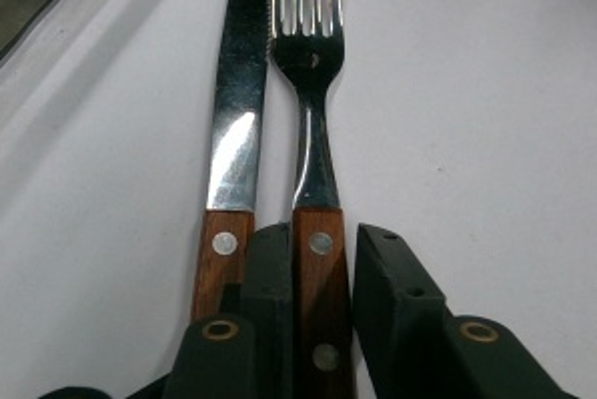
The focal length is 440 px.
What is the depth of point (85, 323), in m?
0.104
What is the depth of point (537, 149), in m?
0.129
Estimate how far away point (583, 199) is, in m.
0.123
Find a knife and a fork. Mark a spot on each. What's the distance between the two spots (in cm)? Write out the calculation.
Knife: pixel (241, 65), depth ~ 13.1 cm
Fork: pixel (307, 39), depth ~ 13.6 cm
Difference across the image ~ 2.3 cm
Depth difference = 13.6 - 13.1 = 0.5 cm
Total distance = sqrt(difference across the image**2 + depth difference**2) = sqrt(2.3**2 + 0.5**2) = 2.4 cm
